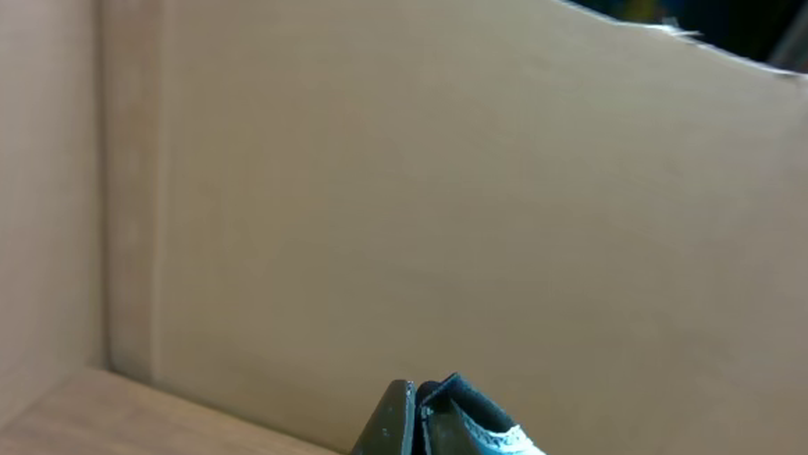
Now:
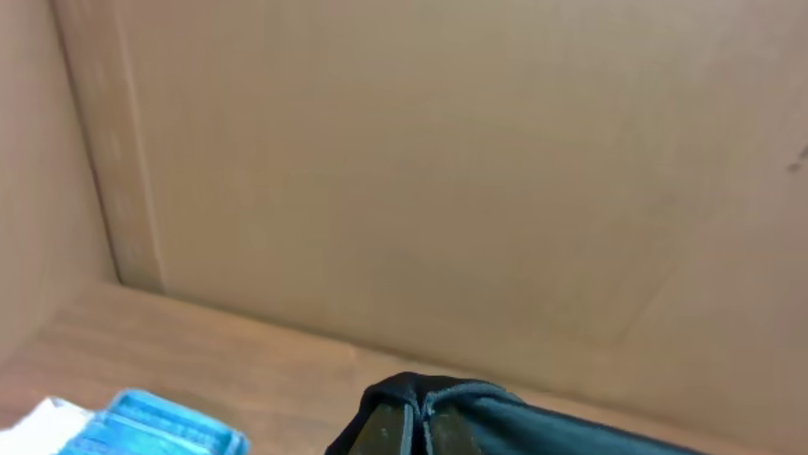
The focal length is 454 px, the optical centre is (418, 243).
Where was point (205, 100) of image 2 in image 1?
[233, 200]
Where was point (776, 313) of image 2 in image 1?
out of view
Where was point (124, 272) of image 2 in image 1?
[115, 357]
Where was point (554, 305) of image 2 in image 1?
[570, 434]
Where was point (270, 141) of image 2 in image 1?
[293, 244]
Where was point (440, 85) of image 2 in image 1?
[472, 208]
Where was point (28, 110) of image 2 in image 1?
[55, 196]
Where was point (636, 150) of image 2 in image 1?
[664, 287]
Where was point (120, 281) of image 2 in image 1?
[109, 367]
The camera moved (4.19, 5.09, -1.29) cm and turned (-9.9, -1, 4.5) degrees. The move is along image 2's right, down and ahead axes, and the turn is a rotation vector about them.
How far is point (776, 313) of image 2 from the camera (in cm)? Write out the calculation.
Match in image 1: out of view, so can't triangulate
Depth by eye ≈ 70.4 cm
